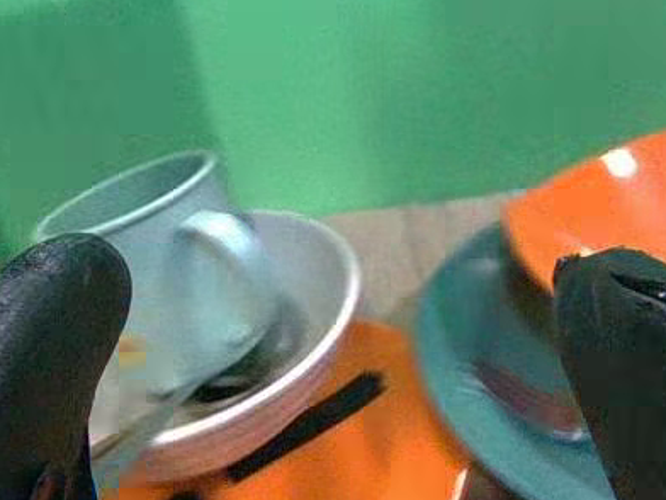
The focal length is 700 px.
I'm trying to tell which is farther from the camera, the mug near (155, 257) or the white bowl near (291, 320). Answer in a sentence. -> That would be the white bowl.
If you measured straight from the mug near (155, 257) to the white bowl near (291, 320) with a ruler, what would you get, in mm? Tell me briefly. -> 74 millimetres or so.
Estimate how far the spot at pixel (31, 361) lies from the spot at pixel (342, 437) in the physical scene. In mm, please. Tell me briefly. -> Looks like 231 millimetres.
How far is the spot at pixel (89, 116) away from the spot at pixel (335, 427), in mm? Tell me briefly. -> ~267 millimetres
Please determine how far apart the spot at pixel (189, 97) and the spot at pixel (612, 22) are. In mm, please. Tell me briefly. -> Straight line: 262 millimetres.
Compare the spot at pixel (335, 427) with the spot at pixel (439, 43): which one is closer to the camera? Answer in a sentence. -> That's the spot at pixel (335, 427).
